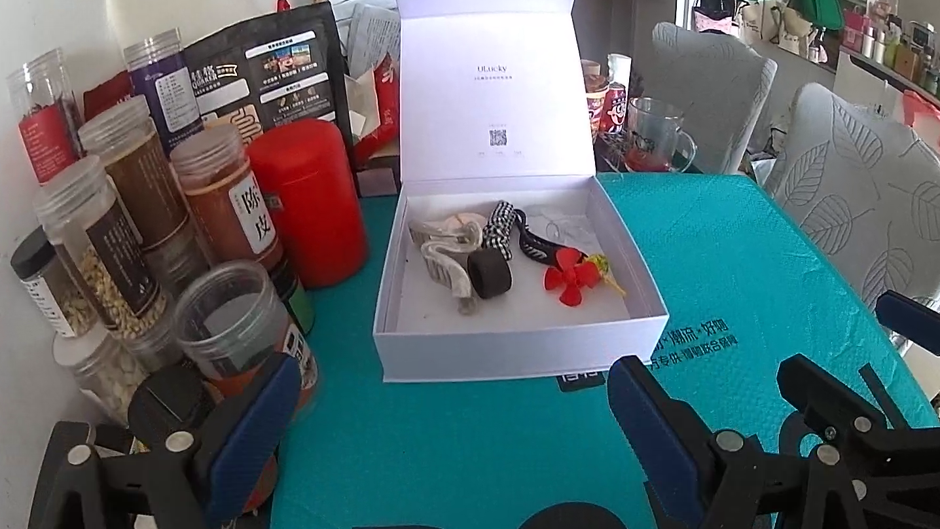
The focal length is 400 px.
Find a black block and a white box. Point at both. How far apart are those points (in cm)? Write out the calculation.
Black block: pixel (490, 275), depth ≈ 34.9 cm
White box: pixel (518, 347), depth ≈ 27.6 cm
Offset across the image ≈ 4.8 cm
Depth offset = 34.9 - 27.6 = 7.3 cm
Straight-line distance = √(offset across the image² + depth offset²) = √(4.8² + 7.3²) = 8.7 cm
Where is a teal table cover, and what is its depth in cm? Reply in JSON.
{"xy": [466, 455], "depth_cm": 25.1}
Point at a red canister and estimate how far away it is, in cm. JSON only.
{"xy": [315, 200], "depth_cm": 34.2}
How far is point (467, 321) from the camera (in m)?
0.35
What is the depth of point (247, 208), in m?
0.27
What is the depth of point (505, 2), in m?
0.43
